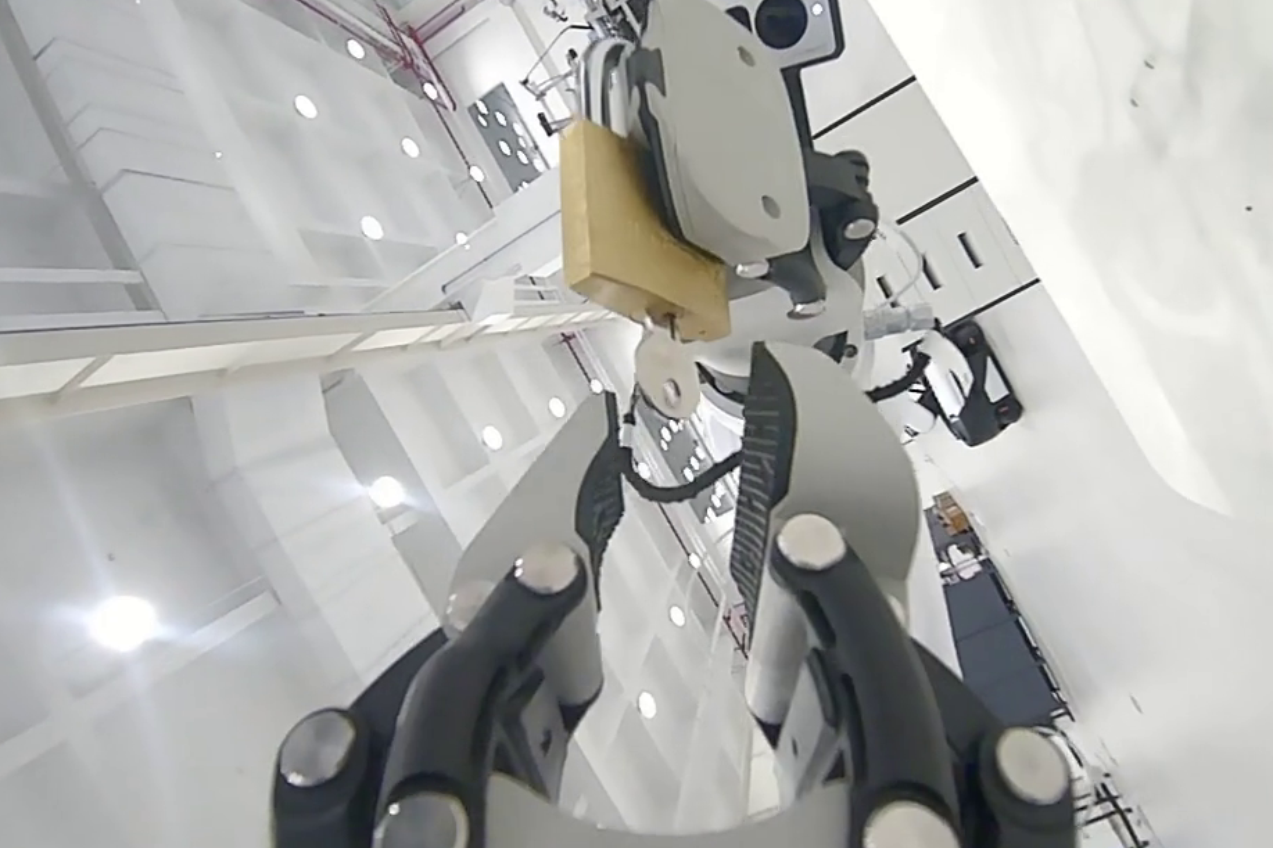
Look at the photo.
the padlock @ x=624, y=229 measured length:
0.04 meters.
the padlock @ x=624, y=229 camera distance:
0.12 meters.
